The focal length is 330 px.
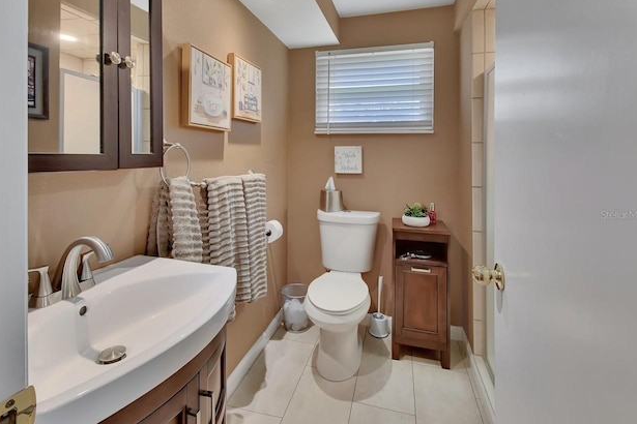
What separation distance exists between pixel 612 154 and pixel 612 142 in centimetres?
2

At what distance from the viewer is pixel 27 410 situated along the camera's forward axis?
13.3 inches

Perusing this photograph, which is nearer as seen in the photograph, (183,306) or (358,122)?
(183,306)

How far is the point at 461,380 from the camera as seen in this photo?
1915 millimetres

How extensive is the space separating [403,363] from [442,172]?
134 centimetres

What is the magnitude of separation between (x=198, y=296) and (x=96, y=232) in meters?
0.38

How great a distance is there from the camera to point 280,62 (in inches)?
96.0

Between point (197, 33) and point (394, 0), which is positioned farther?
point (394, 0)

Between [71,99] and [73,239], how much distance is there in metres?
0.40

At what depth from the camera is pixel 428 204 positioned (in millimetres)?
2396

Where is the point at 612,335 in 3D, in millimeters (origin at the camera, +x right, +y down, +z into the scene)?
(402, 169, 443)

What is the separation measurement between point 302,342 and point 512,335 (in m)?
1.71

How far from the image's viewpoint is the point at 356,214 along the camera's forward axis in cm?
234

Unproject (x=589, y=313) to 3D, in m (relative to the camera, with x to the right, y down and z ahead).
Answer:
(0.41, 0.15, 0.49)

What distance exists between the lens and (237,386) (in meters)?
1.83

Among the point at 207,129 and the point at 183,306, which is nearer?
the point at 183,306

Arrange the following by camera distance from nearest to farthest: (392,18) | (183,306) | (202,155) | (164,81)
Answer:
(183,306) → (164,81) → (202,155) → (392,18)

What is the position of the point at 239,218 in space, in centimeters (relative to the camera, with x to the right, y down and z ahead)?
(-39, 3, 162)

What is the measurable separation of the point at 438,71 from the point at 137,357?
2458mm

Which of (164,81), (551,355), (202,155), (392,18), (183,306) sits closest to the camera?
(551,355)

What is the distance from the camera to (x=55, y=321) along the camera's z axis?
75 cm

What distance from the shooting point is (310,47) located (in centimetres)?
256

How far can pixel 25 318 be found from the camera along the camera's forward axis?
338mm
